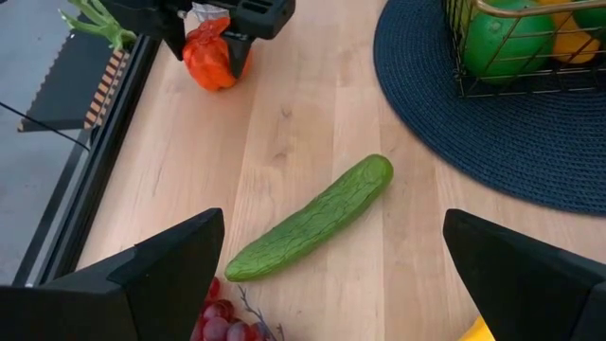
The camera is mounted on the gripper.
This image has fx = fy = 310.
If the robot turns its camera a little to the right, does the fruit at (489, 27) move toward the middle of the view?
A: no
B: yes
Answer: B
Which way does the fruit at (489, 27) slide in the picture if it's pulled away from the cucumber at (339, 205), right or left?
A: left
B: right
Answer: B
